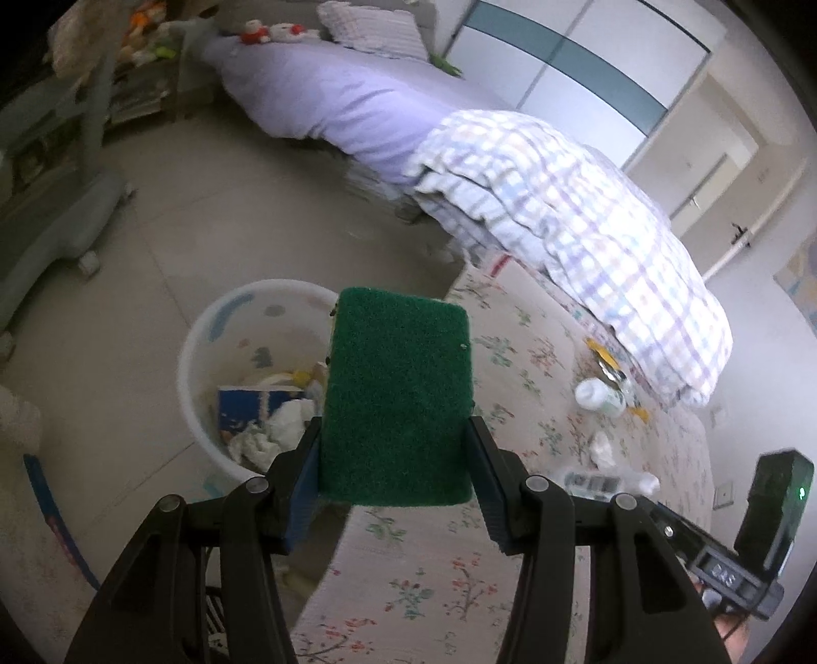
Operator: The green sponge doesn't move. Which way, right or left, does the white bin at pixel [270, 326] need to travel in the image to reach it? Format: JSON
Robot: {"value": "right"}
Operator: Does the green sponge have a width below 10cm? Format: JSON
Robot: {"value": true}
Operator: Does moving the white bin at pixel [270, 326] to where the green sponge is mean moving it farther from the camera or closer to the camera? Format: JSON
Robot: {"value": "closer"}
